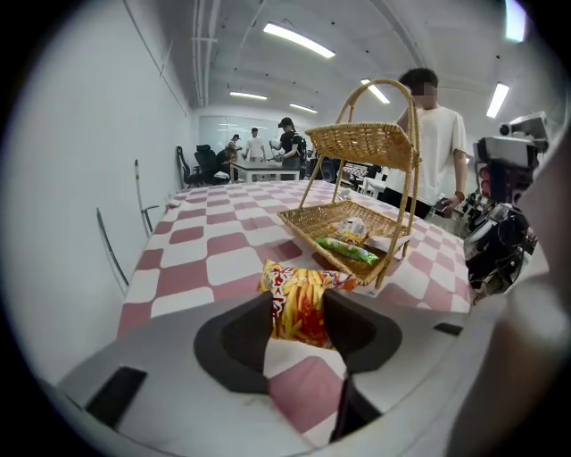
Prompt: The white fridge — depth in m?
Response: I can't see the white fridge here.

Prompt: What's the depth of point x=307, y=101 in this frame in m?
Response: About 4.467 m from the camera.

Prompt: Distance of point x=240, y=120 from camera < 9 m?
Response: Yep

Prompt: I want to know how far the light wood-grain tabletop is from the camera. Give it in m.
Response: I'd need a view that shows the light wood-grain tabletop, and this one doesn't.

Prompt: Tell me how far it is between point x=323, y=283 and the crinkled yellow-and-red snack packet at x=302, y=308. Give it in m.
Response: I'd say 0.026 m.

